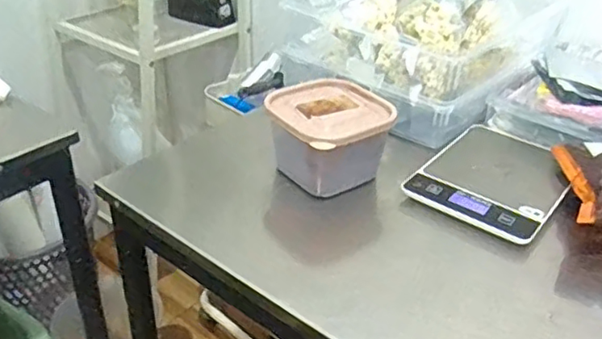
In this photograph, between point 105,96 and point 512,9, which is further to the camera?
point 105,96

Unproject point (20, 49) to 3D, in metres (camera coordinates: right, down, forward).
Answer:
(-0.638, -0.273, 1.406)

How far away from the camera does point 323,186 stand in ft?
2.15

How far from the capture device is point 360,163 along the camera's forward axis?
2.164ft

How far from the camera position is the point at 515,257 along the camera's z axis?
594 mm

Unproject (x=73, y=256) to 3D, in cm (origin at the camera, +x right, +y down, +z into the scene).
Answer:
(-31.5, 12.0, 84.9)

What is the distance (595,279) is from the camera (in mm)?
597

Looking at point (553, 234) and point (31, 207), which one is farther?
point (31, 207)

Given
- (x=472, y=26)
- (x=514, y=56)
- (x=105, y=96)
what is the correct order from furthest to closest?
1. (x=105, y=96)
2. (x=514, y=56)
3. (x=472, y=26)

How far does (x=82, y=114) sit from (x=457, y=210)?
1.21m

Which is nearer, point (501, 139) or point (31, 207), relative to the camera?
point (501, 139)

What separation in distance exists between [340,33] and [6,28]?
916mm

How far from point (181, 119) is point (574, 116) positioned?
3.794ft

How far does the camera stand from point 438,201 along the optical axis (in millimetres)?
634

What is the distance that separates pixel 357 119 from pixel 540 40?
1.301 feet

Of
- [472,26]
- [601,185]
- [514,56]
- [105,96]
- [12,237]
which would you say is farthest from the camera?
[105,96]

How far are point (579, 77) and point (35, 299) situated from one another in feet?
3.68

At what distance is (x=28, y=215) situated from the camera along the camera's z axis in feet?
4.15

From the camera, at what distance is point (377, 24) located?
2.503 ft

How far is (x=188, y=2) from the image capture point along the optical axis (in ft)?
4.64

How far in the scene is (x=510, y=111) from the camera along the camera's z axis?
0.77 meters

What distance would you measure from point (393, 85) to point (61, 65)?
102.1cm

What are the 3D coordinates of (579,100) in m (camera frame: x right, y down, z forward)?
(0.353, -0.087, 0.749)
